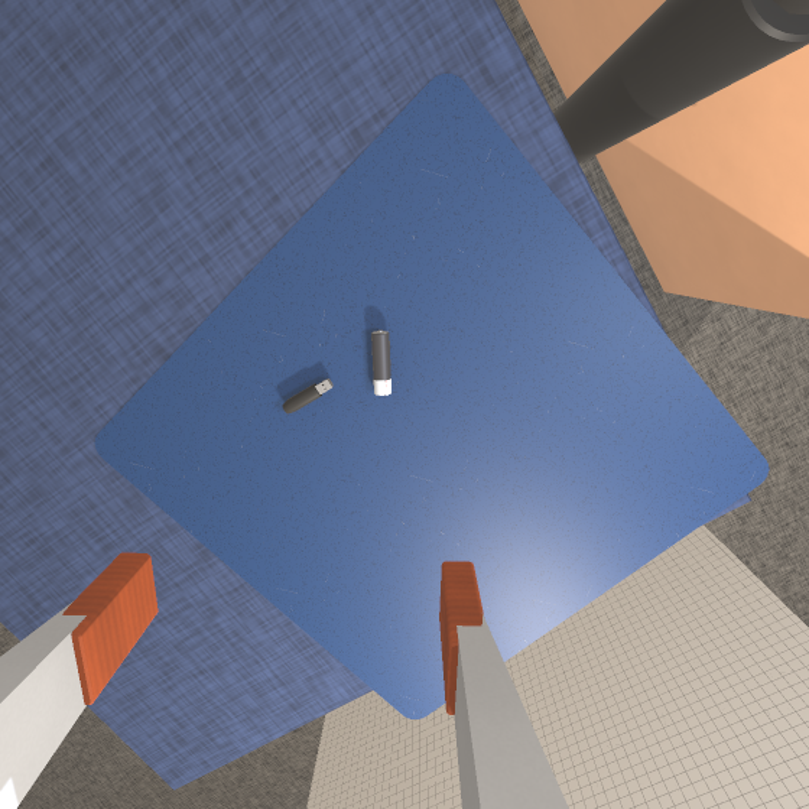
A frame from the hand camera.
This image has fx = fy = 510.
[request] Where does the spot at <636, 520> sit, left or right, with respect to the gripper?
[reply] right
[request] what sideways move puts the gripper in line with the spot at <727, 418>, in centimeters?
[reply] right: 29.4 cm
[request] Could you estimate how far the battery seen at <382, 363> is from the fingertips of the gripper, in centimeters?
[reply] 27.0 cm
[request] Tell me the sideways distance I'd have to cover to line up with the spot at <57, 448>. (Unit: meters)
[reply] left: 0.278 m
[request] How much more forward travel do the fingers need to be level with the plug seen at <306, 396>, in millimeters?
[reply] 273 mm
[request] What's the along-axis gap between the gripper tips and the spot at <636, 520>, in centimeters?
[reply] 28.3 cm
